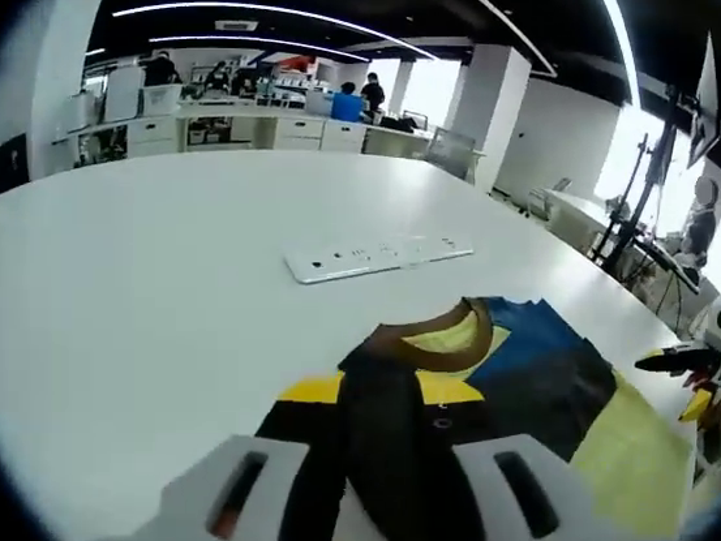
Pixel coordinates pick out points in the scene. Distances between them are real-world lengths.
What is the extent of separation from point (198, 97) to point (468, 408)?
5261 millimetres

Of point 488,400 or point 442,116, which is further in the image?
point 442,116

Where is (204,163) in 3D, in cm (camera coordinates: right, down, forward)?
(-36.6, -24.1, 52.7)

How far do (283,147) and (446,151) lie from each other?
1.635m

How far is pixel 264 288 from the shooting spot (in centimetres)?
25.4

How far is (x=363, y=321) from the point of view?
246 millimetres

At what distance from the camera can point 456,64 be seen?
4.059 m

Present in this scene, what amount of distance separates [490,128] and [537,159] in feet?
3.989

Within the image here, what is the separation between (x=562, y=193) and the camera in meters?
2.089

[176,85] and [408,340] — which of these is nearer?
[408,340]

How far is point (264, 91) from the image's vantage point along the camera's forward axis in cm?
430.7

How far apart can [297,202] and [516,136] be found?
519.0cm

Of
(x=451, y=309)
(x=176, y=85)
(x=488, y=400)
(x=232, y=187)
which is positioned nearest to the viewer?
(x=488, y=400)

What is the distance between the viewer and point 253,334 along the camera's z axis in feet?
0.676

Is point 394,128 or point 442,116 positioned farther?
point 442,116

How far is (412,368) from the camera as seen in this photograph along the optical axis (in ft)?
0.669

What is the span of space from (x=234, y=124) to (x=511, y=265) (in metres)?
4.569

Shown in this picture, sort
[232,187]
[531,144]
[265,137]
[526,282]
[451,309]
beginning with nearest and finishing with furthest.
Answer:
[451,309] → [526,282] → [232,187] → [265,137] → [531,144]

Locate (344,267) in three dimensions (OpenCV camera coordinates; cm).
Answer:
(-1.7, -0.3, 30.7)

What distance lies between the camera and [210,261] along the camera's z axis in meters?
0.266

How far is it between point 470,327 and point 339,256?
0.168m

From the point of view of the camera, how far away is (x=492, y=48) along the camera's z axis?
2.922 meters

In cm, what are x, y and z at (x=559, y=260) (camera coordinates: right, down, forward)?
(44.2, -1.9, 49.4)
